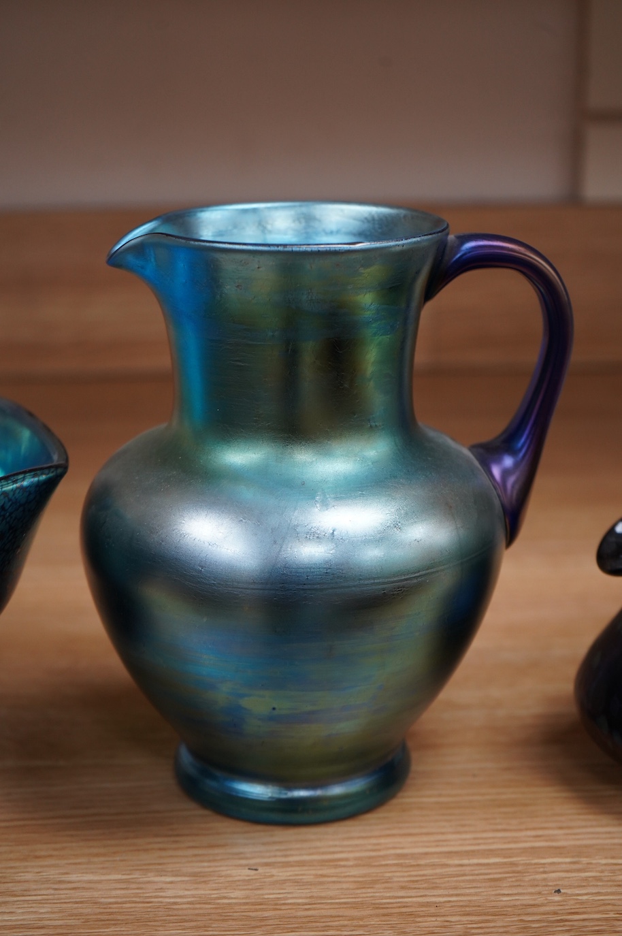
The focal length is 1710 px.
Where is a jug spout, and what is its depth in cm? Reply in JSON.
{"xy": [135, 254], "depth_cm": 55.3}
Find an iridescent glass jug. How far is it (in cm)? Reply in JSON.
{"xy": [307, 502], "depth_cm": 53.8}
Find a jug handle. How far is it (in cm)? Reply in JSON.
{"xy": [545, 377], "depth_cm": 60.3}
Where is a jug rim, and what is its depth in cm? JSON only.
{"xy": [295, 214], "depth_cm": 61.3}
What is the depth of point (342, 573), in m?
0.532
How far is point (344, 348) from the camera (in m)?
0.544
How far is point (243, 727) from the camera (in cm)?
55.4
